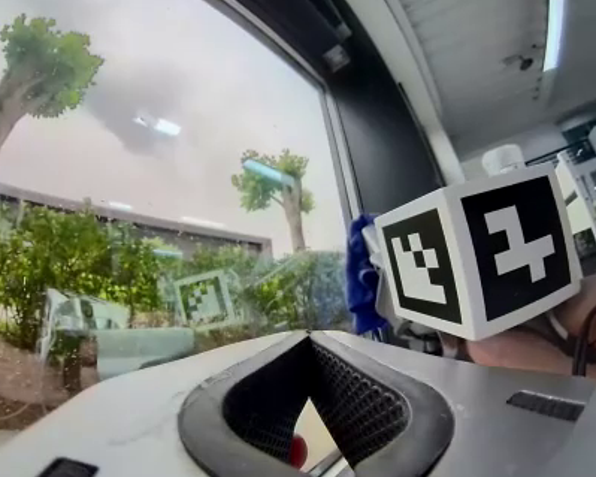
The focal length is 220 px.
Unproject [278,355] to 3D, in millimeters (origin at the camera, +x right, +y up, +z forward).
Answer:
(-8, -48, 88)

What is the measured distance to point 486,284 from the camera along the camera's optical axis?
2.76 inches

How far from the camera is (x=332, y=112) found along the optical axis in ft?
1.24

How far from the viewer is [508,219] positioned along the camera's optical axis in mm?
68

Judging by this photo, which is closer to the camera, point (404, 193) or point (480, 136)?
point (404, 193)

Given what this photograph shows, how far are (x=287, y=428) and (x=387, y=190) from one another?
0.971ft

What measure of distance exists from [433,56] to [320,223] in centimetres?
306.0

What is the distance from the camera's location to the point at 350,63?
359mm

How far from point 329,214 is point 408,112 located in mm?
199

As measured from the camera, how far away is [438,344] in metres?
0.14

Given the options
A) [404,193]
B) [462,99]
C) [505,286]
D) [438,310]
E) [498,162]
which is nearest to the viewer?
[505,286]

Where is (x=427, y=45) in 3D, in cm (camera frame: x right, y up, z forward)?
(144.5, 214.1, 177.7)

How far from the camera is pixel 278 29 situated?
0.28 meters

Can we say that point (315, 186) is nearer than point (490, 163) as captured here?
Yes

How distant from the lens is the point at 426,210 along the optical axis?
0.288 feet

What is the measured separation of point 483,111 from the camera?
8.754ft

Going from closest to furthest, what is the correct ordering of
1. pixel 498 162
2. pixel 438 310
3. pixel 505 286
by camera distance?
pixel 505 286
pixel 438 310
pixel 498 162

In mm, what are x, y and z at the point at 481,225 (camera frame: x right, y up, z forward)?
(70, 4, 71)

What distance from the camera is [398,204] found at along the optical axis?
0.954 ft

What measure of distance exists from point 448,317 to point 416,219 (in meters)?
0.05

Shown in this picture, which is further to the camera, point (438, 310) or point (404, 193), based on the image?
point (404, 193)

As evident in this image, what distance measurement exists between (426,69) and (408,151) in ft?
9.01

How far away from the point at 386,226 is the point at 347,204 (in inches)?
8.53
